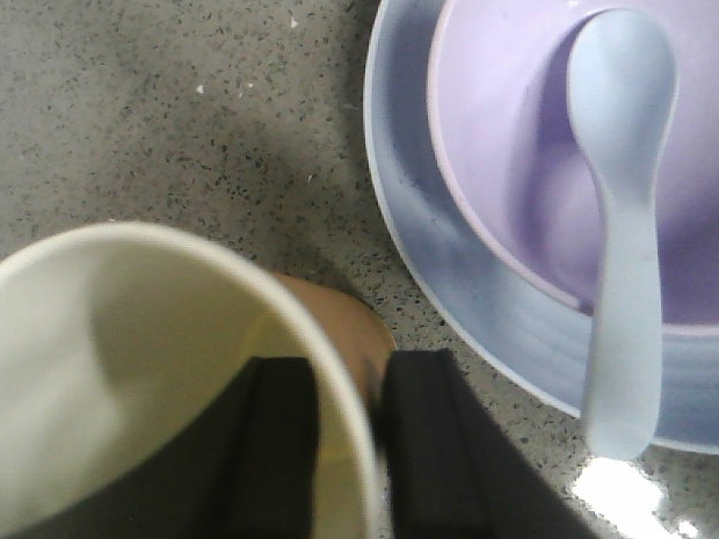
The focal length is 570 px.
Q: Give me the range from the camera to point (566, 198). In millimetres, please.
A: 194mm
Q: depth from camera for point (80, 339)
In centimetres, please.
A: 12.1cm
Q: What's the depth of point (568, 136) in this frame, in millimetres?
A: 196mm
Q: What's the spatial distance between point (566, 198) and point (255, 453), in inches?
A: 6.0in
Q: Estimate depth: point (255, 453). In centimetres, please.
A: 7.6cm
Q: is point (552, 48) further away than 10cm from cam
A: yes
